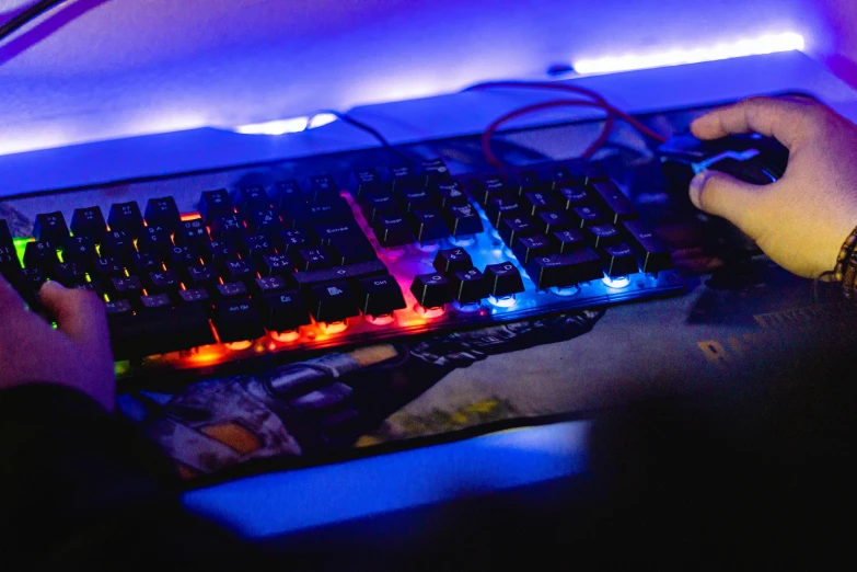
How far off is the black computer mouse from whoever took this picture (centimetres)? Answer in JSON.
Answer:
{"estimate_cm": 107.7}
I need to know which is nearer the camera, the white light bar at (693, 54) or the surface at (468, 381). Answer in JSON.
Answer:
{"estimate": "surface at (468, 381)"}
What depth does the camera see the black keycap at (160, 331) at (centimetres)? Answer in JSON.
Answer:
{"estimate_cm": 88.7}
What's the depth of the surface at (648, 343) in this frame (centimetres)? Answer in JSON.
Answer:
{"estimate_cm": 94.7}
